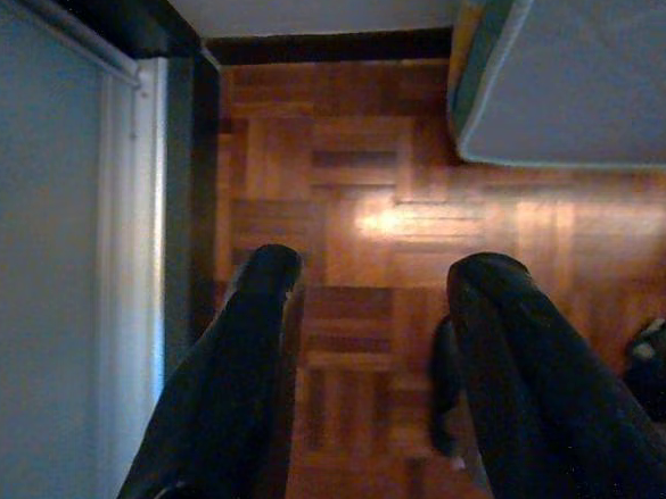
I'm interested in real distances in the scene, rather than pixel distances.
Prompt: Point (x=354, y=151) is how far from point (x=603, y=60)? Use a full sentence.
Response: The distance separating point (x=603, y=60) and point (x=354, y=151) is roughly 16.4 inches.

Prompt: How far apart are point (x=314, y=383) and point (x=214, y=241) in real space, point to point? Use a full sentence.
Response: The straight-line distance between point (x=314, y=383) and point (x=214, y=241) is 10.1 inches.

Prompt: Find the distance between point (x=354, y=151) and the camera. Use a full sentence.
Response: The estimated depth of point (x=354, y=151) from the camera is 26.9 inches.

